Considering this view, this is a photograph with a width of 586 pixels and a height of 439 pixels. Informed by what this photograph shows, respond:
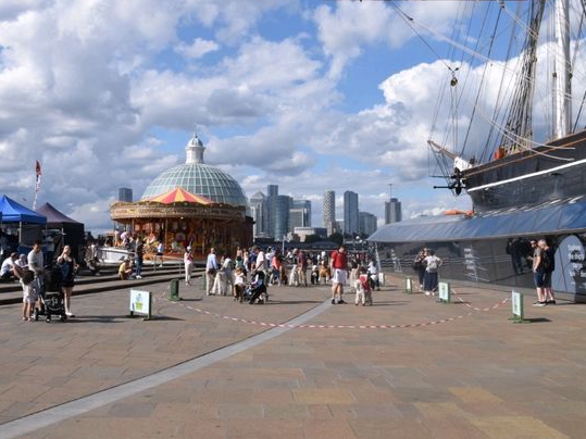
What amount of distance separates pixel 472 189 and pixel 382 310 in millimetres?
24304

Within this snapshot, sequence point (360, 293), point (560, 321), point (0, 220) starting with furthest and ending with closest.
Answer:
point (0, 220) > point (360, 293) > point (560, 321)

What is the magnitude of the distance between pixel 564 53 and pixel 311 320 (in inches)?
929

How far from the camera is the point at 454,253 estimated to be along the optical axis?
28225 mm

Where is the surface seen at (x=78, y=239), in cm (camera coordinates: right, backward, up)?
(-956, -2695, -90)

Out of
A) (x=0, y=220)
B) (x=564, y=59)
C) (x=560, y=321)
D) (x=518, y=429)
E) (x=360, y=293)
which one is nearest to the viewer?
(x=518, y=429)

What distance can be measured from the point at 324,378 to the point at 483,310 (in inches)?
366

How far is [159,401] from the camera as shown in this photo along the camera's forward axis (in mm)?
6398

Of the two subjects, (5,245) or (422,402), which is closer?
(422,402)

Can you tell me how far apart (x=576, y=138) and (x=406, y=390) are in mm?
20658

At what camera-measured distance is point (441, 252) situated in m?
30.2

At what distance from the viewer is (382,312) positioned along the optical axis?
1558 cm

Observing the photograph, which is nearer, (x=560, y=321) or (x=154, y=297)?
(x=560, y=321)

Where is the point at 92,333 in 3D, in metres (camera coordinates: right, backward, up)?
(-3.64, -11.01, -2.07)

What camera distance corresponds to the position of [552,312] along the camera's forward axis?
14.9 metres

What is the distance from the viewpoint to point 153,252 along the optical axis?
148 feet

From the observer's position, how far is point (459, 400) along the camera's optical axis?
662 centimetres

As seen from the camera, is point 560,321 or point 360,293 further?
point 360,293

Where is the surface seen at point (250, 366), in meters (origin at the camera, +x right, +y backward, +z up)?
(-0.58, -8.33, -2.01)

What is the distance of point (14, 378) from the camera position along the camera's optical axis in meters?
7.26

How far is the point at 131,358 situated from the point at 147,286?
15543 millimetres

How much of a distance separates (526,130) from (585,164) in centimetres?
1860

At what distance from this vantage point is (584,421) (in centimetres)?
591
